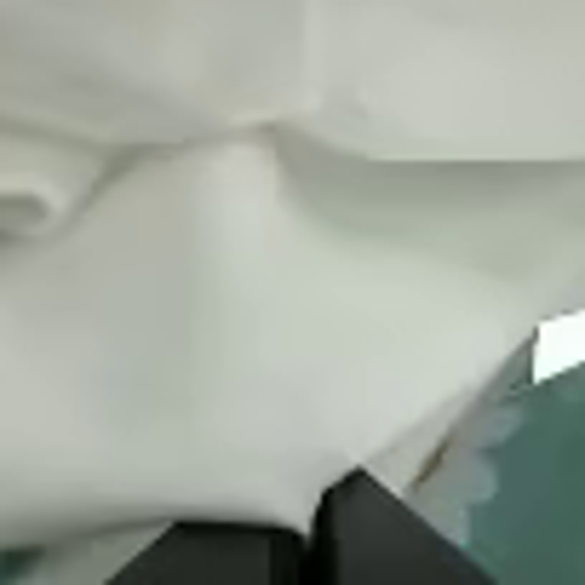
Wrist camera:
The camera's distance to point (530, 501) comes out to 18.5 inches.
Point (524, 427) lies at roughly 17.9 inches from the camera.
The z-distance from the camera to point (570, 530) is 19.8 inches.
The image puts point (536, 438) at a depth of 18.2 inches.
The z-distance from the camera to point (576, 358) is 18.4 inches.
